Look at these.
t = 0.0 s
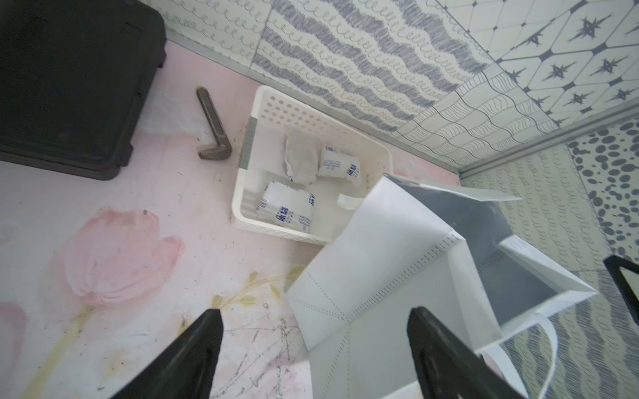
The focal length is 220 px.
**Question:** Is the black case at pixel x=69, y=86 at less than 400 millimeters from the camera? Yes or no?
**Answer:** Yes

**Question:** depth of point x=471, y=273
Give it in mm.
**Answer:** Approx. 163 millimeters

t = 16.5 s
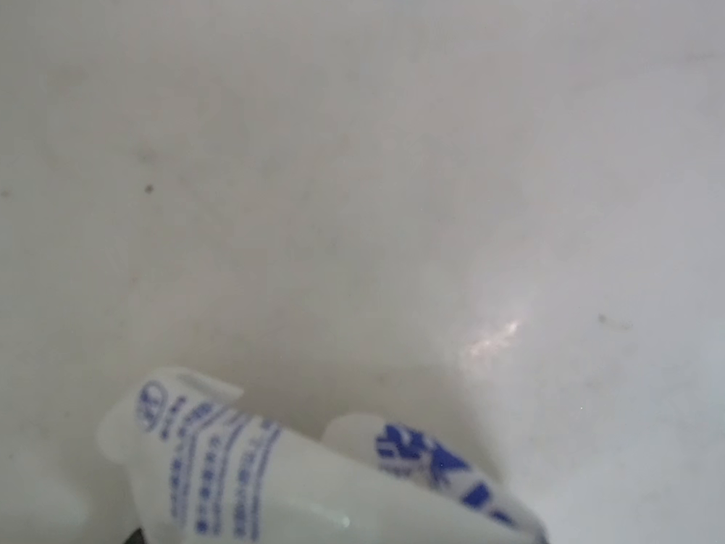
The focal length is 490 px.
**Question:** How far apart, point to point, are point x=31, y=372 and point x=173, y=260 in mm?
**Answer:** Approx. 31 millimeters

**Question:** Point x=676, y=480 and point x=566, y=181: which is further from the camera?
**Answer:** Point x=676, y=480

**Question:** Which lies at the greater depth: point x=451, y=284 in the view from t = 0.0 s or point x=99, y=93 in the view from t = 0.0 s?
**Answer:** Point x=99, y=93 in the view from t = 0.0 s

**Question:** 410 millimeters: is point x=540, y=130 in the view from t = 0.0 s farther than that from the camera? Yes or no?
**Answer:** Yes

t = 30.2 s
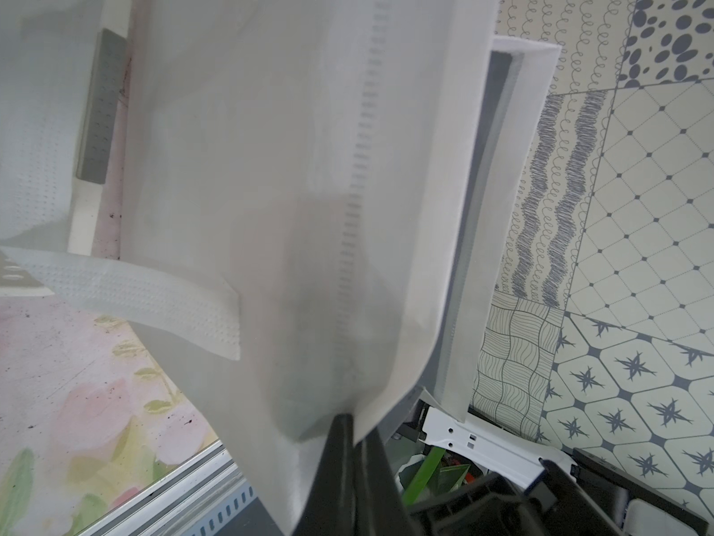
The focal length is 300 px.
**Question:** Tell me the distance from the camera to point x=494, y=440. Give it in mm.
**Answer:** Approx. 412 millimeters

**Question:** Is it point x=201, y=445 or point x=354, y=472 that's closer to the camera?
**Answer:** Point x=354, y=472

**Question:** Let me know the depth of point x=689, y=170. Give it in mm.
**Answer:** Approx. 431 millimeters

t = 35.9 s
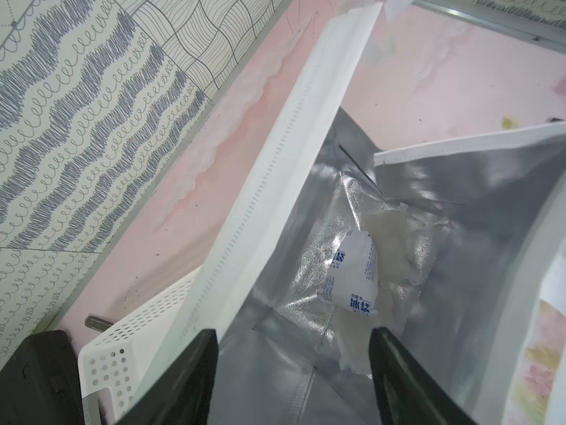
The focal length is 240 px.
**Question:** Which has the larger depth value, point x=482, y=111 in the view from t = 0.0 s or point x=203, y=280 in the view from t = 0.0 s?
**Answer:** Point x=482, y=111 in the view from t = 0.0 s

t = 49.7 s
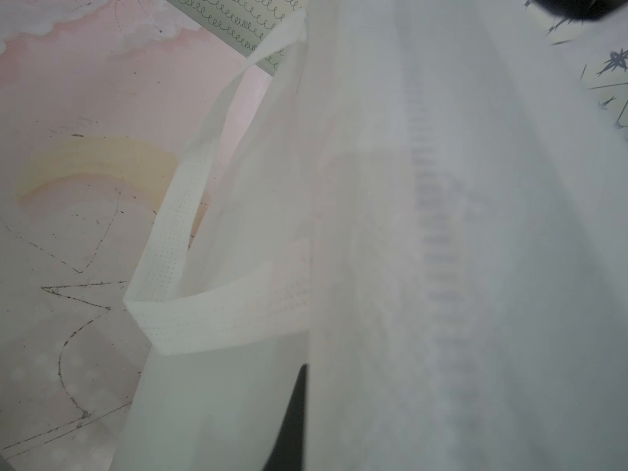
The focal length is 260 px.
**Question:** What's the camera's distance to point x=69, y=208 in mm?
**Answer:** Approx. 249 millimeters

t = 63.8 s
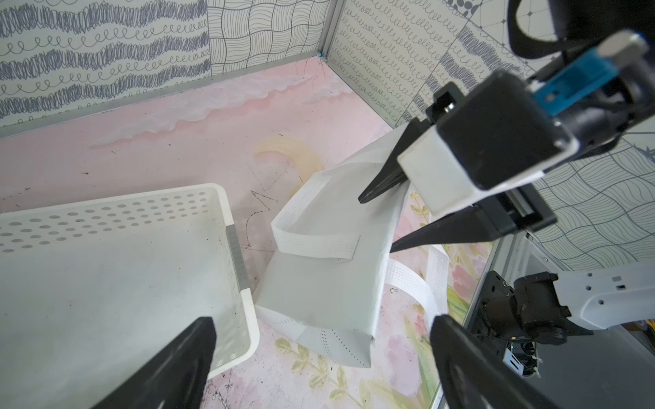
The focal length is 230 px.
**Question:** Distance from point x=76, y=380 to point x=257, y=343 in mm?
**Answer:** Approx. 202 millimeters

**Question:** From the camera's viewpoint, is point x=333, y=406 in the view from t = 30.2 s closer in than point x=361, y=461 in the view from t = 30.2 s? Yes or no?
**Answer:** No

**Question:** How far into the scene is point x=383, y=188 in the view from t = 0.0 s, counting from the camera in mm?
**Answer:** Approx. 202 millimeters

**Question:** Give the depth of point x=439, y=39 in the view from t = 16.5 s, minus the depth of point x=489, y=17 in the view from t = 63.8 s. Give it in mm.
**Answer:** -417 millimeters

